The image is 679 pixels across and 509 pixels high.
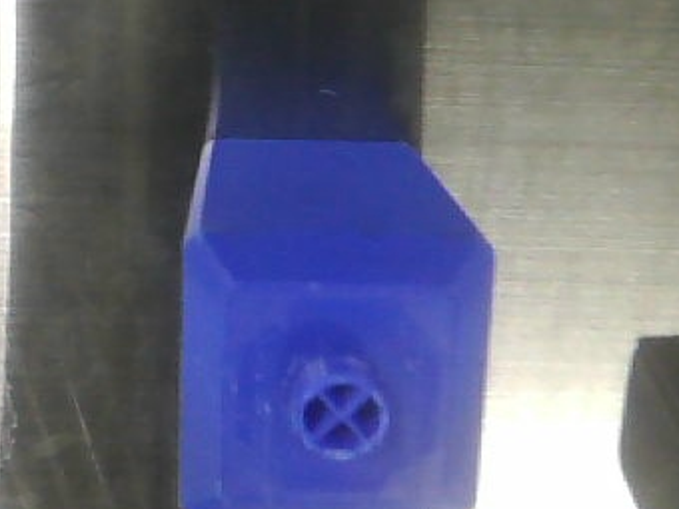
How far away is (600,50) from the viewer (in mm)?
202

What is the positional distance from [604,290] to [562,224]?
0.059 ft

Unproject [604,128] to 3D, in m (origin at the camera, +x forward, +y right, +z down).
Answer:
(0.207, 0.055, -0.026)

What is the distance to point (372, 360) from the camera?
0.138m

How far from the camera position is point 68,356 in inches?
8.31

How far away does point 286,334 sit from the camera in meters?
0.136

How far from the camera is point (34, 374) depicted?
0.211 meters

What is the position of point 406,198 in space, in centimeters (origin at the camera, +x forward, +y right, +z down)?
(16.2, 1.1, -0.9)

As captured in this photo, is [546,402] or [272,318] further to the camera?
[546,402]

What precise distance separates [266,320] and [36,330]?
9.1cm

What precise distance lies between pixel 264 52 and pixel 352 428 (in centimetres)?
8.9

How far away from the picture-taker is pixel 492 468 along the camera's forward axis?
229 millimetres

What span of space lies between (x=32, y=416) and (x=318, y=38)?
102mm

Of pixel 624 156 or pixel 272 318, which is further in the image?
pixel 624 156

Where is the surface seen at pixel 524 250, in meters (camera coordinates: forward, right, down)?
(0.214, 0.039, -0.001)

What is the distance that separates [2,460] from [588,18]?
0.156m

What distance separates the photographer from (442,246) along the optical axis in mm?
141

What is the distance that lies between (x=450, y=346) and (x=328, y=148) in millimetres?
67

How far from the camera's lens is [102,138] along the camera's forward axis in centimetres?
19.8

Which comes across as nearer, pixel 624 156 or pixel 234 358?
pixel 234 358

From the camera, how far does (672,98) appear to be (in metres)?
0.207
